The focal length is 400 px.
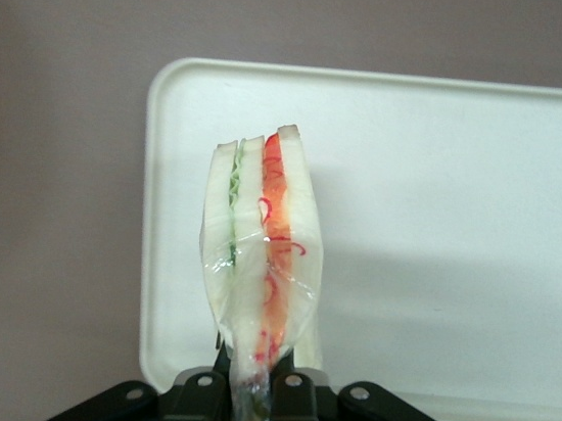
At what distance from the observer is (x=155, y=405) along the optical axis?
0.358 ft

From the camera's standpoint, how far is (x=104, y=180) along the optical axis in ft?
1.041

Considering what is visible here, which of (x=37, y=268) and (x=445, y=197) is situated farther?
(x=37, y=268)

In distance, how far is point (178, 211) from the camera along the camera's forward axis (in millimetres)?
314

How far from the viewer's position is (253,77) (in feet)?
0.982

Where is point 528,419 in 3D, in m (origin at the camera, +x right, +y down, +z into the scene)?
(0.204, 0.172, 0.314)

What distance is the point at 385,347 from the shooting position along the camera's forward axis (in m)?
0.316

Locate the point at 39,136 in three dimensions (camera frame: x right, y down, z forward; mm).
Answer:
(-190, -58, 316)

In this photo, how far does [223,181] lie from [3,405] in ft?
1.100

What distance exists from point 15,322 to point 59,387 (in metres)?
0.067

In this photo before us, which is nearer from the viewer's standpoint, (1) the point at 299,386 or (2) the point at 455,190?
(1) the point at 299,386

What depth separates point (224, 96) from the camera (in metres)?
0.302

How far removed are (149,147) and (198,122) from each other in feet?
0.142

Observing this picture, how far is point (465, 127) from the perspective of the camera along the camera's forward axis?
0.294 meters

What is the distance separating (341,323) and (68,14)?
31.7 centimetres

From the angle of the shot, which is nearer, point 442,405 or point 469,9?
point 469,9

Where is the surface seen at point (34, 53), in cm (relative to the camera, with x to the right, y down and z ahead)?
(-18.8, -12.0, 31.0)

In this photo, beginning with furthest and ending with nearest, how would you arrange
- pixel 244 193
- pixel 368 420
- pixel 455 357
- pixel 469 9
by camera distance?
1. pixel 455 357
2. pixel 469 9
3. pixel 244 193
4. pixel 368 420

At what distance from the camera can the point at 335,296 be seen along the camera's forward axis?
1.032ft

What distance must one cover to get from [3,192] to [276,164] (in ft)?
0.891

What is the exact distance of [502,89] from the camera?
289mm

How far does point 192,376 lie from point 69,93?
0.900 ft

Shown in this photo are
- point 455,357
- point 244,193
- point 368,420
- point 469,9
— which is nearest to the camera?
point 368,420
